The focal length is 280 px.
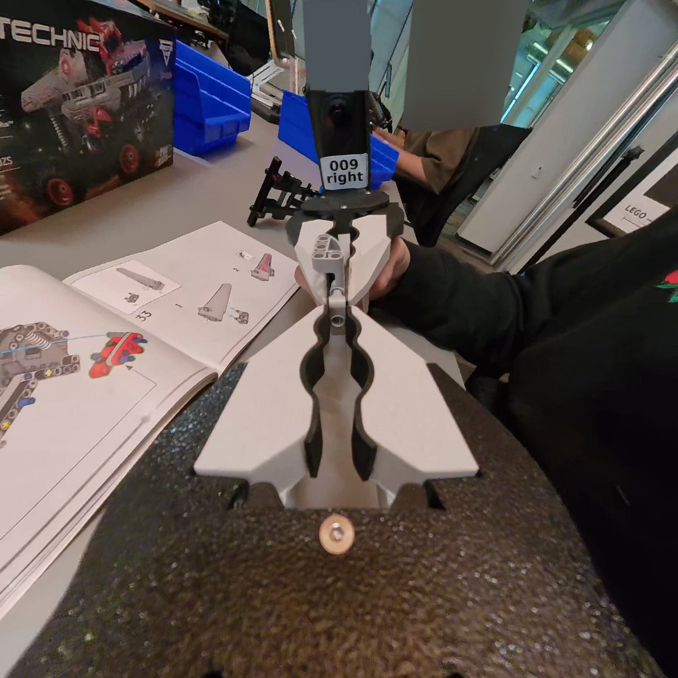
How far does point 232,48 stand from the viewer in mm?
3189

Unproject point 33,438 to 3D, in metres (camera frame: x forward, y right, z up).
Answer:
(0.131, -0.140, -0.045)

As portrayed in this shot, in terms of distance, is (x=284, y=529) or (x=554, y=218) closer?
(x=284, y=529)

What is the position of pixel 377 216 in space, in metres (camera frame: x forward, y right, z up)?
(0.213, 0.029, 0.091)

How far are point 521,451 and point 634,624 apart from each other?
23.4cm

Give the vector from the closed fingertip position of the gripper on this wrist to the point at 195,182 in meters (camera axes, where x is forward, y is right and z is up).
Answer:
(0.235, -0.195, 0.199)

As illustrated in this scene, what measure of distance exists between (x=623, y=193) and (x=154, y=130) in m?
0.914

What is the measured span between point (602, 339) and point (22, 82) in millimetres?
484

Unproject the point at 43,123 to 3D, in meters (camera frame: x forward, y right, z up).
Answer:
(0.207, -0.215, 0.157)

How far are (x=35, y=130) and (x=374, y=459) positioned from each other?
12.50 inches

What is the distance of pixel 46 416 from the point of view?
0.135m

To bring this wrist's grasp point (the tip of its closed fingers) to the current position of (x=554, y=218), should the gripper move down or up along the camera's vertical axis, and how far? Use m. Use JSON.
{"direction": "up", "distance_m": 1.353}

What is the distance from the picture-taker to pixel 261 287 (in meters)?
0.288

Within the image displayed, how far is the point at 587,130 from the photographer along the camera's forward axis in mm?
3052

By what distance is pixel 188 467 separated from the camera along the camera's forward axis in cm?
6.5

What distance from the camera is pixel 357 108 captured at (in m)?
0.207

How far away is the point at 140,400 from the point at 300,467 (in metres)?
0.123

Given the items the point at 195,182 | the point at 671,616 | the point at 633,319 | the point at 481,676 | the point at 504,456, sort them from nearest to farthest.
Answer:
the point at 481,676 → the point at 504,456 → the point at 671,616 → the point at 633,319 → the point at 195,182

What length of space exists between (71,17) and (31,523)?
31.9cm

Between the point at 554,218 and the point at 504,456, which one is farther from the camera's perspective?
the point at 554,218

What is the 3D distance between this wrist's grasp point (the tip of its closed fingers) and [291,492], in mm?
109

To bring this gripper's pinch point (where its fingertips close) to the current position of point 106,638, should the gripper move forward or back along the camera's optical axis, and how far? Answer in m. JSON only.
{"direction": "back", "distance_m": 0.113}

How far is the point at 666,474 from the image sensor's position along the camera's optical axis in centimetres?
19.4

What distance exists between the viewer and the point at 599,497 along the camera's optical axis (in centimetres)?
21.2

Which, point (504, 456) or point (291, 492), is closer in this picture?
point (504, 456)

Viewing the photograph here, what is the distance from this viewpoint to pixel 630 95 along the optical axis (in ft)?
9.305

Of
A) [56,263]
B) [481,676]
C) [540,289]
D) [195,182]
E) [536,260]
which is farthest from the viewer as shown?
[536,260]
